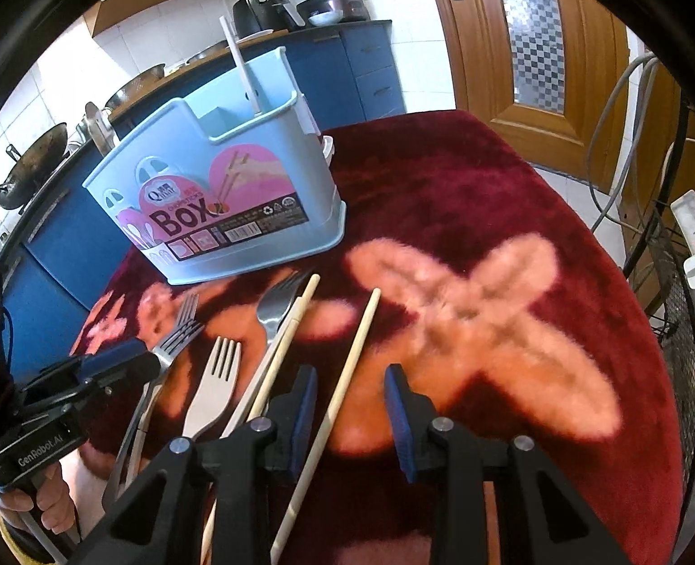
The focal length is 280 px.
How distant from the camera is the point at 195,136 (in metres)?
0.126

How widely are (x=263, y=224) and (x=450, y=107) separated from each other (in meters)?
1.465

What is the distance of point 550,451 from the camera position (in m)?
0.074

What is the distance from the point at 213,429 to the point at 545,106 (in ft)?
5.046

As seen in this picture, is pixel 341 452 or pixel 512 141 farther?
pixel 512 141

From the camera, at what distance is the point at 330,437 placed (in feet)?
0.354

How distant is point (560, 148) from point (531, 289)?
1.396 metres

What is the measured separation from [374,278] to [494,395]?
0.099 metres

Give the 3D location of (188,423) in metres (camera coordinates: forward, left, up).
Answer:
(0.121, 0.089, -0.077)

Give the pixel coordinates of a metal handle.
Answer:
(97, 124)

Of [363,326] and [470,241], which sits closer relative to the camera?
[363,326]

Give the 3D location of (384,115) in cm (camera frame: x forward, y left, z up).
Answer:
(119.2, -18.0, 83.7)

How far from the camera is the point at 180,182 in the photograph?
148 mm

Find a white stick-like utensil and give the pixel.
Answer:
(239, 62)

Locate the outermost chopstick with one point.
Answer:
[347, 373]

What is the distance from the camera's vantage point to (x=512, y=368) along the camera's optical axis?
104 mm

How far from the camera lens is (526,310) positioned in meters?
0.124

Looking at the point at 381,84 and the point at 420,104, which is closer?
the point at 381,84

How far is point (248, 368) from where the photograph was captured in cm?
14.4

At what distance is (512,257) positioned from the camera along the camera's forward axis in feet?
0.503
